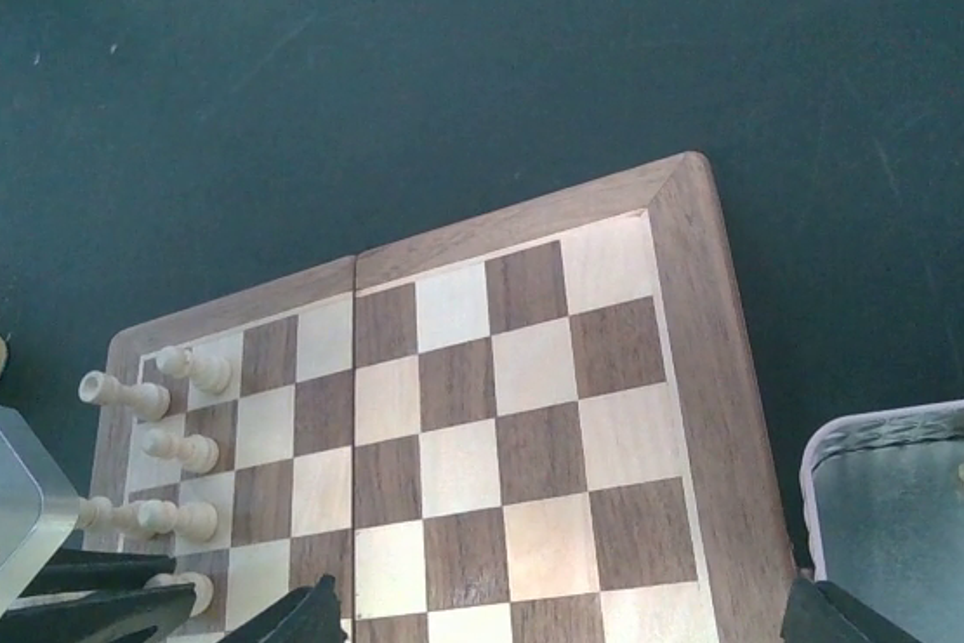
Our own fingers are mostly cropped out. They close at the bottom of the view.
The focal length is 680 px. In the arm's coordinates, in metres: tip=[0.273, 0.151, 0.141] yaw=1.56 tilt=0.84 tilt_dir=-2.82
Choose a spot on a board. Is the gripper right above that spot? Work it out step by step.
Board: at (455, 430)
Where the gripper would land: (691, 619)
Offset right in the image: about -0.078 m
Offset up in the image: about 0.063 m
Image right, in the arm's axes = (cos(yaw), sin(yaw)) = (cos(1.56), sin(1.56)) = (0.011, 1.000)
Image up, in the arm's axes = (-sin(yaw), cos(yaw)) = (-1.000, 0.011)
Move = offset right * image right + offset up * image up = -0.078 * (0.011, 1.000) + 0.063 * (-1.000, 0.011) = (-0.064, -0.077) m
Target = tip + move = (0.273, 0.151) + (-0.064, -0.077) = (0.209, 0.074) m
Length of the move = sqrt((-0.064)^2 + (-0.077)^2) = 0.100 m
Lined up (within 0.02 m)? 0.100 >= 0.02, so no
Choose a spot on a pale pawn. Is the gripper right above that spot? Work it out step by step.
Pale pawn: at (209, 372)
Where the gripper would land: (691, 619)
Offset right in the image: about -0.190 m
Offset up in the image: about 0.095 m
Image right, in the arm's axes = (cos(yaw), sin(yaw)) = (cos(1.56), sin(1.56)) = (0.011, 1.000)
Image up, in the arm's axes = (-sin(yaw), cos(yaw)) = (-1.000, 0.011)
Move = offset right * image right + offset up * image up = -0.190 * (0.011, 1.000) + 0.095 * (-1.000, 0.011) = (-0.097, -0.189) m
Target = tip + move = (0.273, 0.151) + (-0.097, -0.189) = (0.176, -0.038) m
Length of the move = sqrt((-0.097)^2 + (-0.189)^2) = 0.212 m
Lined up (within 0.02 m)? 0.212 >= 0.02, so no
